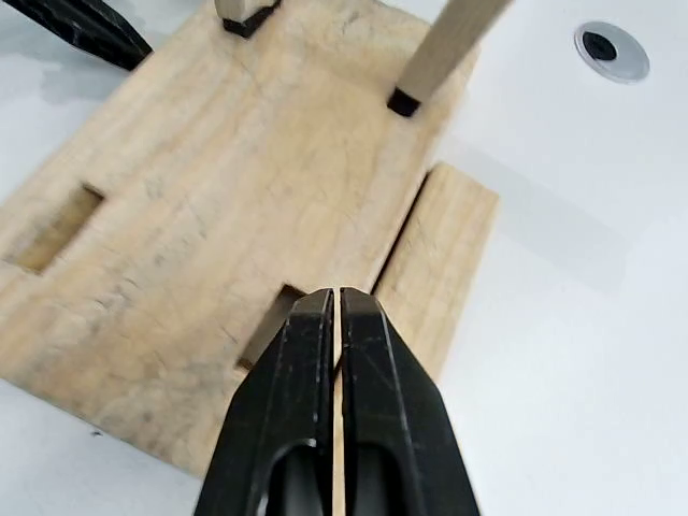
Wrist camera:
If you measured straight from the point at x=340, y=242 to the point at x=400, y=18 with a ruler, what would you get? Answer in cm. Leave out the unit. 13.3
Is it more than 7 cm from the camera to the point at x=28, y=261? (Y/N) Y.
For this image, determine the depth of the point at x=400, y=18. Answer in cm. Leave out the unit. 17.2
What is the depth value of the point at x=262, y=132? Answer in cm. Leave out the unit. 14.2
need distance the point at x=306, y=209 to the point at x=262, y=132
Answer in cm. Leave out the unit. 4.1
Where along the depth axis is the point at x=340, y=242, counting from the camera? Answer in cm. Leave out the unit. 13.1
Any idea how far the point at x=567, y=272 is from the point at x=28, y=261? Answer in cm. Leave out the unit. 23.4
